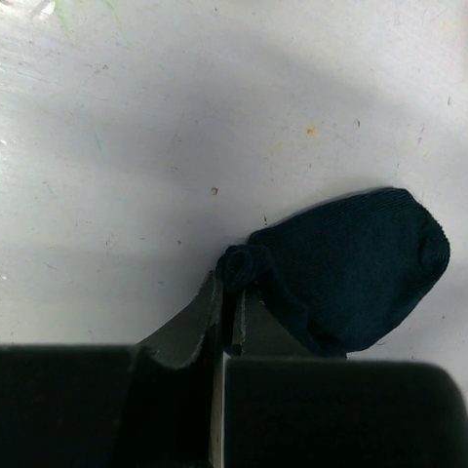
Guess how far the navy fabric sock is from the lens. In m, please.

0.165

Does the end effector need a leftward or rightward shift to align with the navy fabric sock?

right

